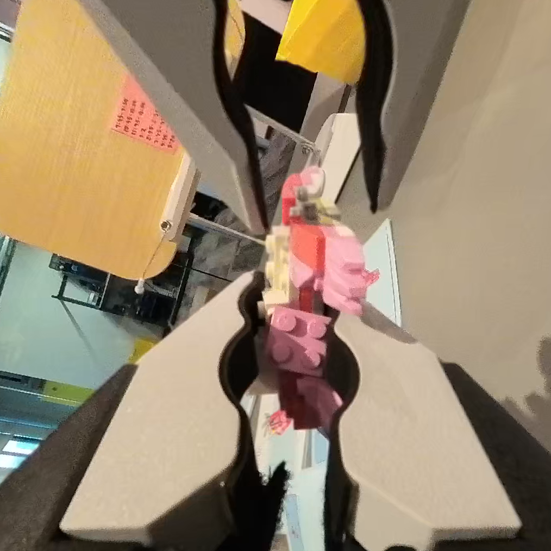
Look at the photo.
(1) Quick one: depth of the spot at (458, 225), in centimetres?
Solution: about 29.7 centimetres
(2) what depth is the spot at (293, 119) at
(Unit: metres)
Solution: about 2.939 metres
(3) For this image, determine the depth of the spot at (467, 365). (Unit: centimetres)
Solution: about 24.5 centimetres
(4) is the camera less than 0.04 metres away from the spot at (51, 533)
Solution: no
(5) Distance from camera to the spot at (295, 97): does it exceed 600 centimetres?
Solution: no
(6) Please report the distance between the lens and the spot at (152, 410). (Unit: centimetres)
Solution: about 8.2 centimetres
